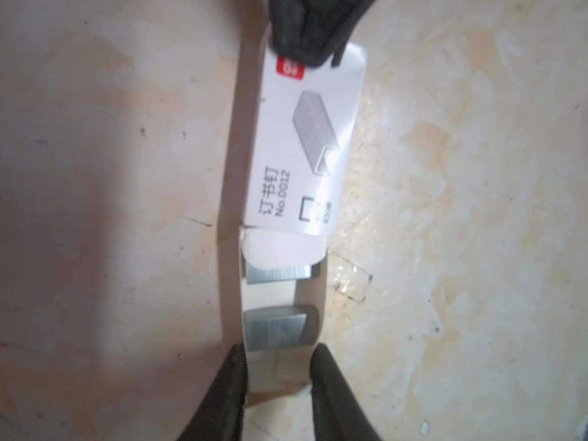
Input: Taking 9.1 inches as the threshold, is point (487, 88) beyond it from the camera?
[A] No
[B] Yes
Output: [A] No
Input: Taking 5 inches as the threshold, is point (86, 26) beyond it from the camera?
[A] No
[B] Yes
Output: [A] No
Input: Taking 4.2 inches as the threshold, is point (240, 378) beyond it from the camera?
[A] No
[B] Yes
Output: [A] No
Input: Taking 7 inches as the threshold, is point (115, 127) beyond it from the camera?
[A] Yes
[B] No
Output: [B] No
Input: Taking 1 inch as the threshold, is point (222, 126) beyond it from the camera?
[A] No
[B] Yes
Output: [B] Yes
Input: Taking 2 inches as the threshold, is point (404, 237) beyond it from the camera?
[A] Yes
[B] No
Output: [A] Yes
